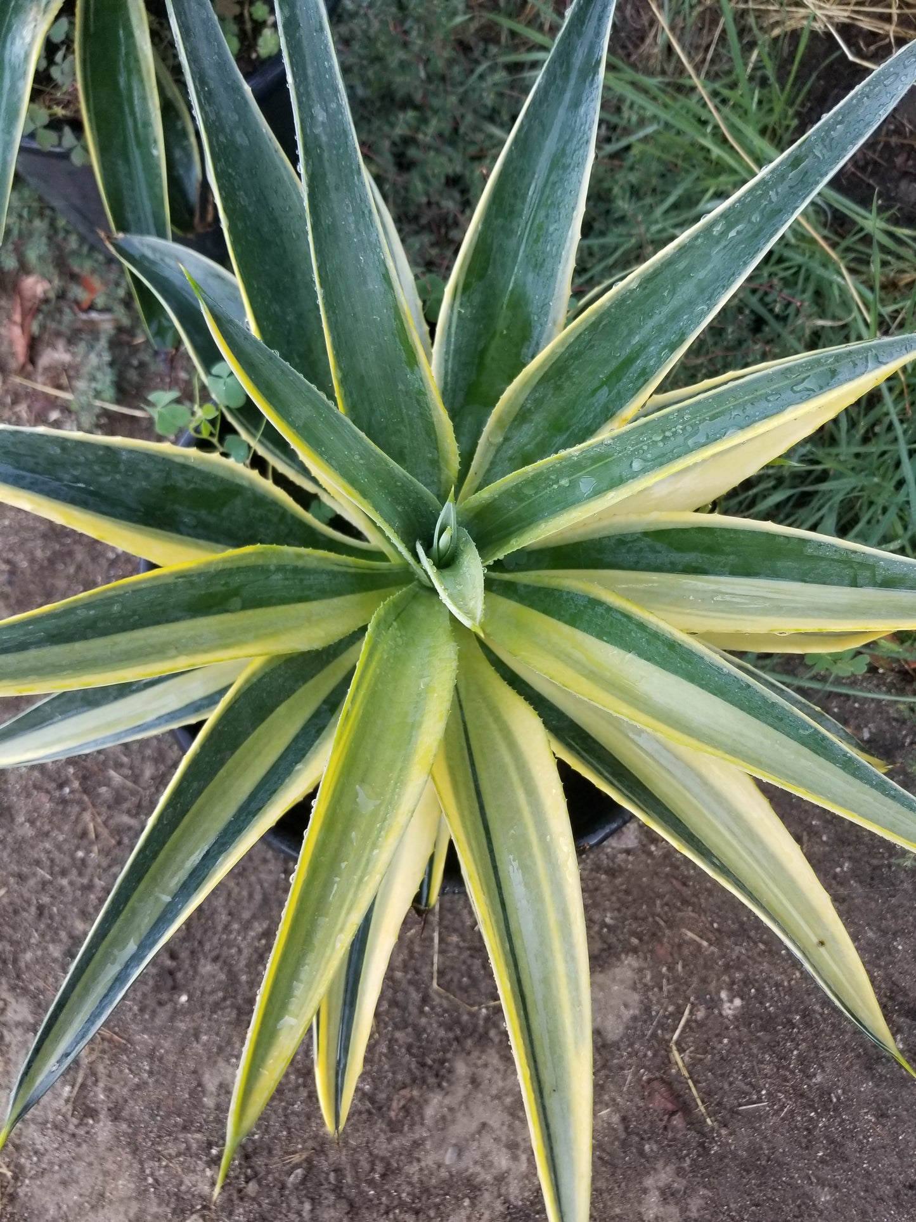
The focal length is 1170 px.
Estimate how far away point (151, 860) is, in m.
0.502
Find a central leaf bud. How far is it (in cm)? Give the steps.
Pixel: (445, 535)
Opposite edges: (440, 567), (452, 491)
Size in the image = √((452 - 440)² + (567 - 491)²) = 77 px
Real size ≈ 3.2 cm
Depth = focal length · real size / size in the image = 1170 · 3.2 / 77 = 48.6 cm
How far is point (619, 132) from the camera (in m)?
0.905
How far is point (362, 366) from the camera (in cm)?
50.8
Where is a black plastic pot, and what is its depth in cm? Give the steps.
Pixel: (574, 788)
Opposite edges: (175, 734), (607, 836)
Size in the image = √((607 - 175)² + (836 - 734)²) = 444 px
Real size ≈ 26.9 cm
Depth = focal length · real size / size in the image = 1170 · 26.9 / 444 = 70.9 cm
